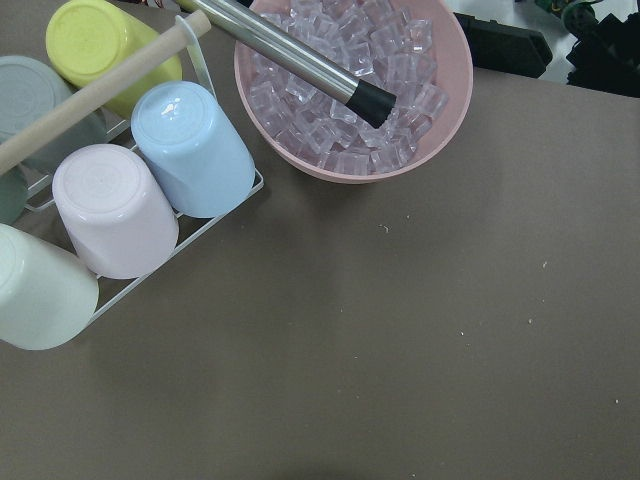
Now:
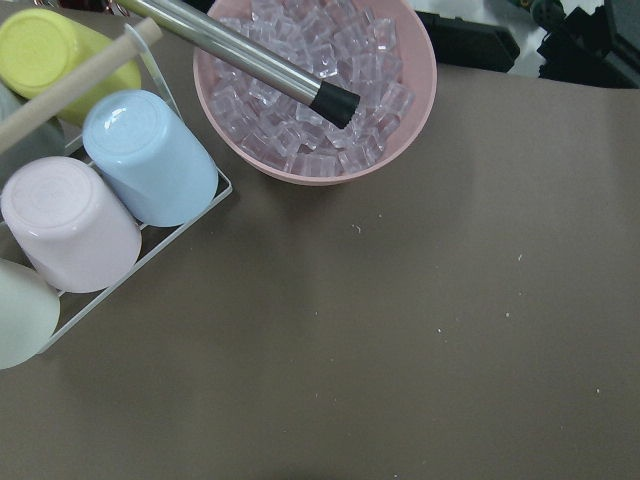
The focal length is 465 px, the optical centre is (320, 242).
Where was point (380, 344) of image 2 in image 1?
[404, 342]
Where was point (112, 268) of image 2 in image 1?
[151, 256]
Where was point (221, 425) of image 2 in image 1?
[245, 415]
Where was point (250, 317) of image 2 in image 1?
[276, 310]
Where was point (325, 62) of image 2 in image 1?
[361, 61]
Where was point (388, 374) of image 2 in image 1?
[410, 372]
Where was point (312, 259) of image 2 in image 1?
[339, 256]
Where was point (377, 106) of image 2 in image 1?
[410, 107]
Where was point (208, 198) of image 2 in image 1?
[245, 191]
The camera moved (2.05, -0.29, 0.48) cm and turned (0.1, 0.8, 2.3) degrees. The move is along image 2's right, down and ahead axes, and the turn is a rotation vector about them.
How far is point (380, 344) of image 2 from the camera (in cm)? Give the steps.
Same point in image 1: (404, 342)
Lens distortion: small
Corrected for the turn = (404, 342) rotated by (-0.1, -0.8, -2.3) degrees = (401, 339)
Disparity in x = 401 - 380 = 21 px
Pixels from centre = 401 - 320 = 81 px
Depth = (focal length · move right - pixels from centre · move ahead) / disparity = (465 · 2.05 - 81 · 0.48) / 21 = (953.25 - 38.88) / 21 = 914.37 / 21 = 43.5 cm
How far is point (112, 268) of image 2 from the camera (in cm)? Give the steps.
Same point in image 1: (151, 256)
Lens distortion: small
Corrected for the turn = (151, 256) rotated by (-0.1, -0.8, -2.3) degrees = (144, 264)
Disparity in x = 144 - 112 = 32 px
Pixels from centre = 144 - 320 = -176 px
Depth = (focal length · move right - pixels from centre · move ahead) / disparity = (465 · 2.05 - (-176) · 0.48) / 32 = (953.25 - (-84.48)) / 32 = 1037.73 / 32 = 32.4 cm
